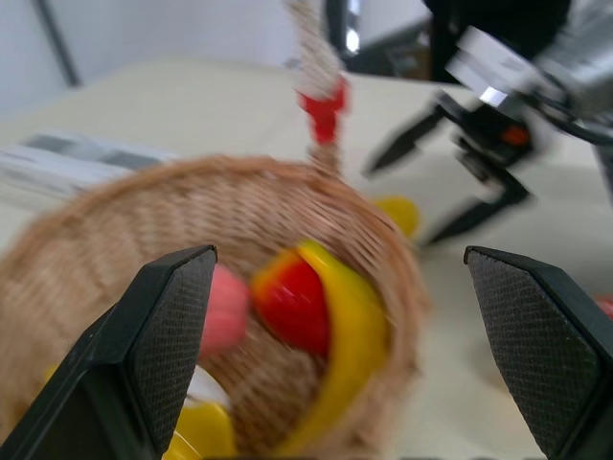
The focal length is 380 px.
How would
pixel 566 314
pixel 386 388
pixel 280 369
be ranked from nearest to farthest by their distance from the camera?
pixel 566 314
pixel 386 388
pixel 280 369

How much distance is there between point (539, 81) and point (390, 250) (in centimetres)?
13.2

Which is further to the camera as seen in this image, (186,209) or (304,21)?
(186,209)

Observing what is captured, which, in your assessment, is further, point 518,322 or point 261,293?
point 261,293

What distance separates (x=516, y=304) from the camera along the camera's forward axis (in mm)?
79

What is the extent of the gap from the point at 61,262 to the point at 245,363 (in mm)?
124

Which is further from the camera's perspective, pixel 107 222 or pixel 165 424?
pixel 107 222

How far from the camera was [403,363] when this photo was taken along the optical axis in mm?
150

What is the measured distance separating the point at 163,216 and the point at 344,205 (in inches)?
4.84

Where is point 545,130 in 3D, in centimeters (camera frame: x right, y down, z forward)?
(14.9, -6.3, 23.3)

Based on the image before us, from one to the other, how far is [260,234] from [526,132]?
0.611 ft

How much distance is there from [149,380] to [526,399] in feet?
0.241

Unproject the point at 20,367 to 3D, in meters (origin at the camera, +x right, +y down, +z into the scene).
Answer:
(-0.136, 0.065, 0.178)

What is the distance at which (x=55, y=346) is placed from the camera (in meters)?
0.208

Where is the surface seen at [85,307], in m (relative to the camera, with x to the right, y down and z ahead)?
(-0.136, 0.047, 0.232)

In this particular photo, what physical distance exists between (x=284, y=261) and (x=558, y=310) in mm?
181

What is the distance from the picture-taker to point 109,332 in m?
0.062

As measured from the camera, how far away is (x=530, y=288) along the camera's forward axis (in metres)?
0.074

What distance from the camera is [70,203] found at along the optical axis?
0.216 metres

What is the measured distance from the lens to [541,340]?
0.232ft

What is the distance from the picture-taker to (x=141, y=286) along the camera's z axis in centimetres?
7.2

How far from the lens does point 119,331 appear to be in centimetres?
6.2

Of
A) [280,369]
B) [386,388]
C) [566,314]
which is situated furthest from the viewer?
[280,369]
